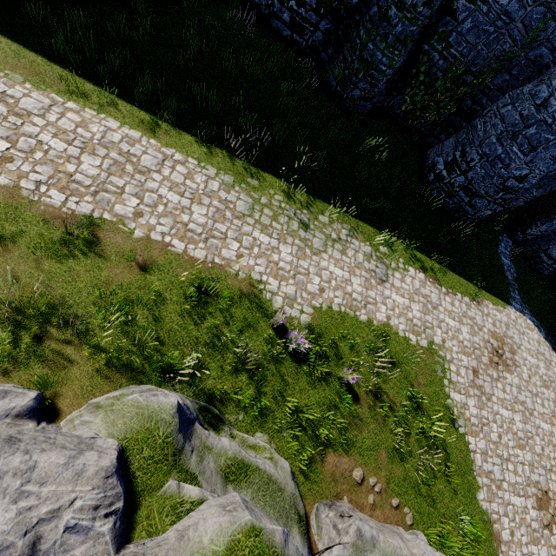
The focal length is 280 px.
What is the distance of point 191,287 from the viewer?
6719 millimetres

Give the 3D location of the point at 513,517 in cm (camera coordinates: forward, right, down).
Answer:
(923, 783, 795)

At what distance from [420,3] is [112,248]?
44.2 ft

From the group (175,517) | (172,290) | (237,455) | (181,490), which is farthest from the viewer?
(172,290)

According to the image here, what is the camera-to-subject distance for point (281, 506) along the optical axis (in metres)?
5.32

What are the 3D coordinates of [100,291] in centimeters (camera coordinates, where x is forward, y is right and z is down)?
(575, -367, 28)

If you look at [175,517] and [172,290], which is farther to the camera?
[172,290]

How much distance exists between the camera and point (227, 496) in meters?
3.39

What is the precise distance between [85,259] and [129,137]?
3765 millimetres

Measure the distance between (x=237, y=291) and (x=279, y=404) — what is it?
10.0 ft

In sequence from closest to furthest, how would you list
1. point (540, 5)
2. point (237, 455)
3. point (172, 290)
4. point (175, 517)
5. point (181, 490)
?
point (175, 517)
point (181, 490)
point (237, 455)
point (172, 290)
point (540, 5)

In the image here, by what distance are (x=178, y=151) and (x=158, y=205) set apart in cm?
199

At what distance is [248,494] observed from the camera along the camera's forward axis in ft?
16.1

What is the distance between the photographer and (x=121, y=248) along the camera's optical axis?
6.50m

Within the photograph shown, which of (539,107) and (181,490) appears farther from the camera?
(539,107)

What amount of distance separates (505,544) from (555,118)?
14.7 m

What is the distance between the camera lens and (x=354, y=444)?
295 inches

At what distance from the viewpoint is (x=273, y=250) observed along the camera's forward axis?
27.7 feet

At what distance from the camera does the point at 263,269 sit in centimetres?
806

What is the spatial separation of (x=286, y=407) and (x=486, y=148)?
13616mm

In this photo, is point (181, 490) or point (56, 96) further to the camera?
point (56, 96)

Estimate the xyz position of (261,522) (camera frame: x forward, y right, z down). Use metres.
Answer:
(3.13, -0.19, 2.75)

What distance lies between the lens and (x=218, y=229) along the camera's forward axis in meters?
7.85
